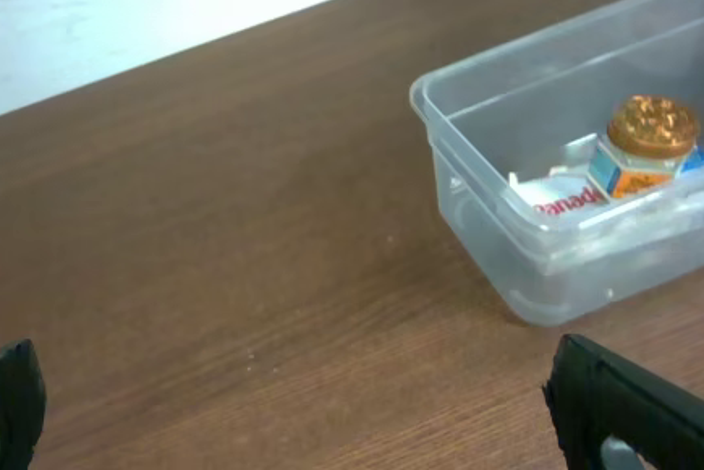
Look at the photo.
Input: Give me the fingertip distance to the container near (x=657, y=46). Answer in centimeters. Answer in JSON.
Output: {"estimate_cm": 36.3}
